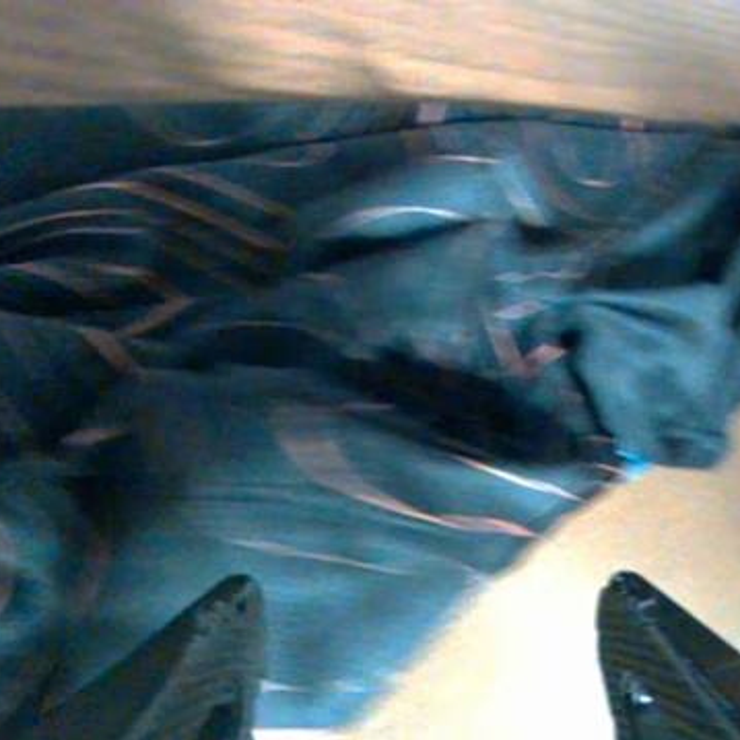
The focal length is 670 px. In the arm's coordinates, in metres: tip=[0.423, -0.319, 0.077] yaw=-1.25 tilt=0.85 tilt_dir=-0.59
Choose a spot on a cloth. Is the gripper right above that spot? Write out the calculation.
Cloth: pixel (196, 343)
Where the gripper would land: (265, 546)
Error right in the image ≈ -0.006 m
Error up in the image ≈ 0.041 m
Image right, in the arm's axes = (cos(yaw), sin(yaw)) = (cos(-1.25), sin(-1.25)) = (0.315, -0.949)
Image up, in the arm's axes = (-sin(yaw), cos(yaw)) = (0.949, 0.315)
Move = error right × image right + error up × image up = -0.006 × (0.315, -0.949) + 0.041 × (0.949, 0.315) = (0.037, 0.019) m
Goal = tip + move = (0.423, -0.319) + (0.037, 0.019) = (0.460, -0.300) m
Distance to move = √(0.037² + 0.019²) = 0.042 m
Lined up (within 0.02 m)? 0.042 ≥ 0.02, so no
